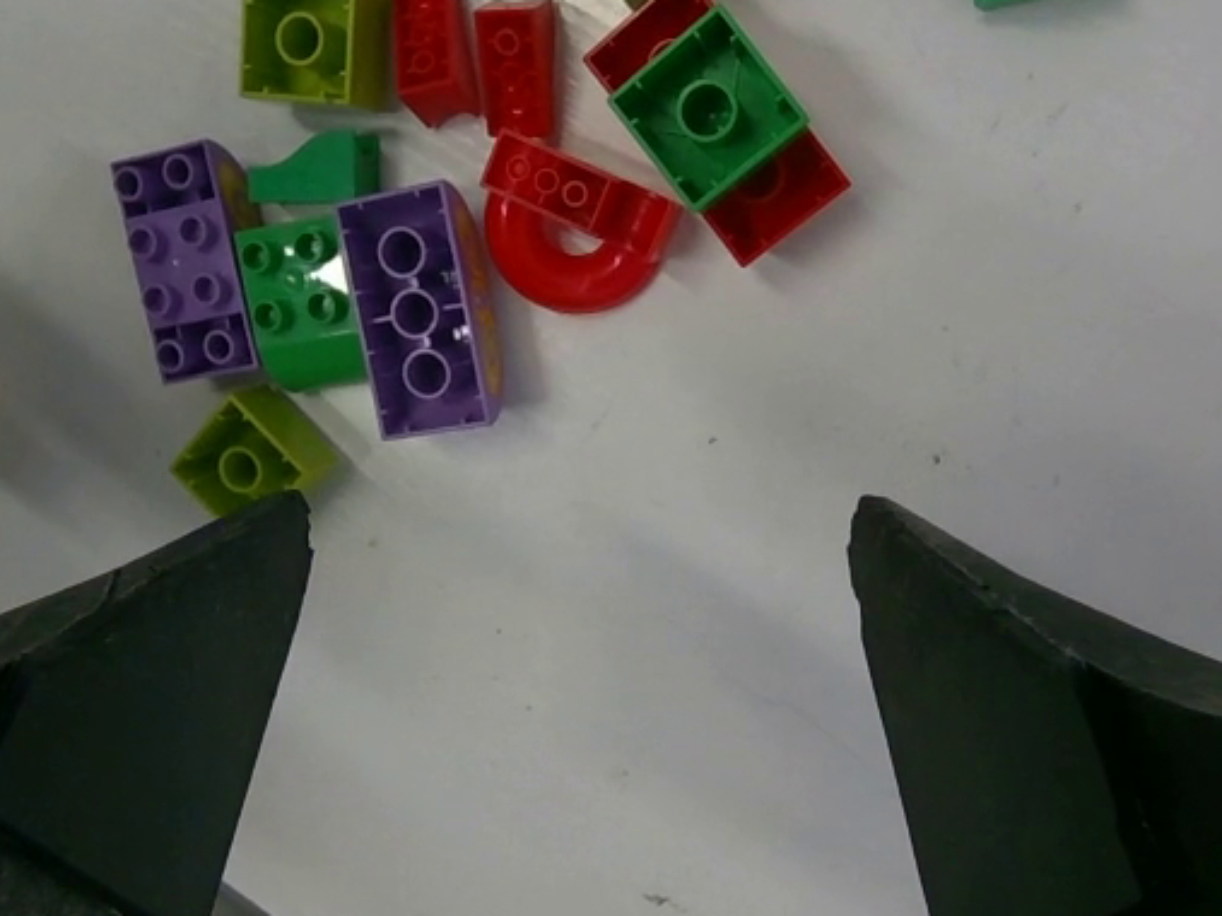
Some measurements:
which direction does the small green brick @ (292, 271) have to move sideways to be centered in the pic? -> Right
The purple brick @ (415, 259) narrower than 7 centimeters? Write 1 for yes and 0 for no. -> 1
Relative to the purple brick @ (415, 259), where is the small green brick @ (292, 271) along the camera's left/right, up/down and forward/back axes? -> Left: 3.3 centimeters, down: 0.3 centimeters, forward: 0.0 centimeters
